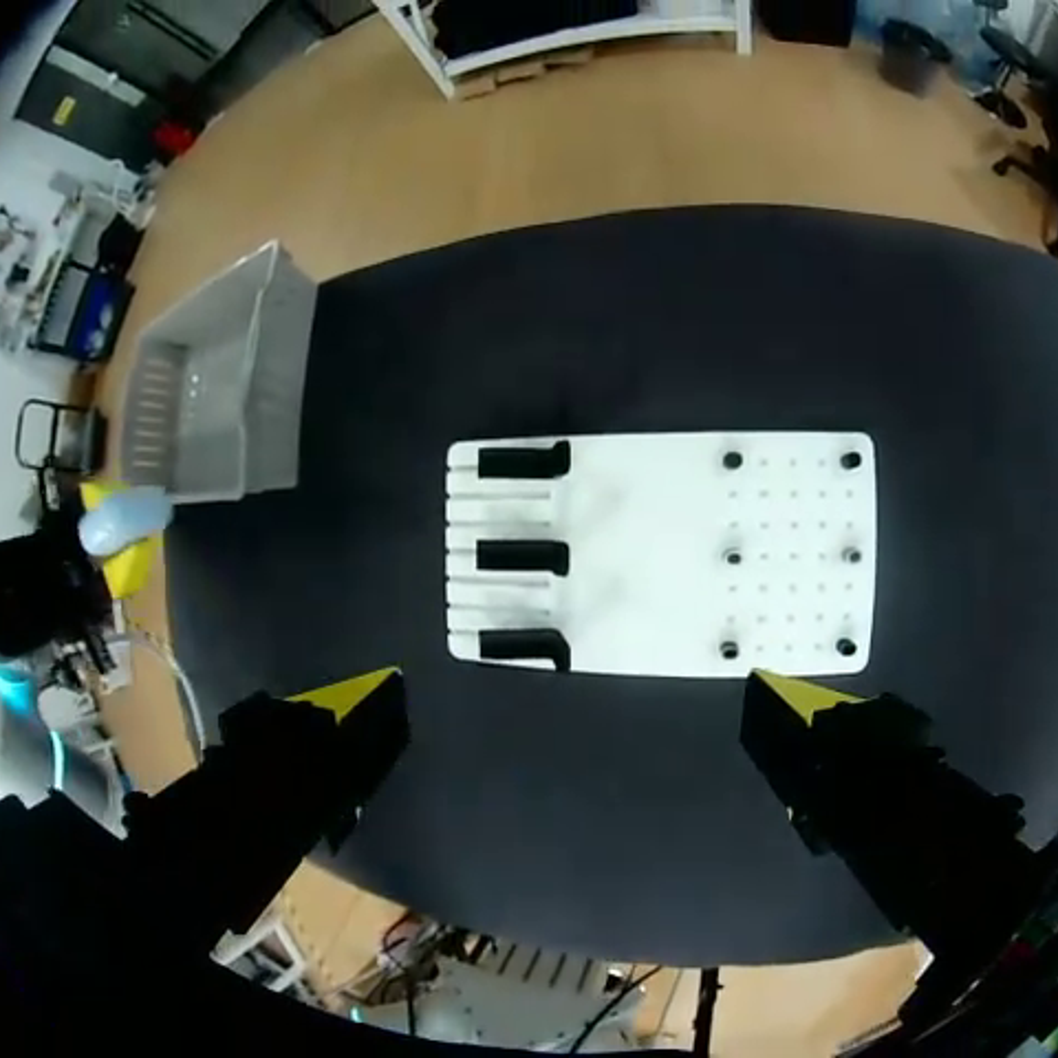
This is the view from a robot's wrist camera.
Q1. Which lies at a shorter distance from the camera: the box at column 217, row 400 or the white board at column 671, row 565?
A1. Looks like the white board.

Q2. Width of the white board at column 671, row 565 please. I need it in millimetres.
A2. The white board at column 671, row 565: about 159 millimetres.

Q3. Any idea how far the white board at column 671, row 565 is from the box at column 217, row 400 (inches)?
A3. They're about 21.5 inches apart.

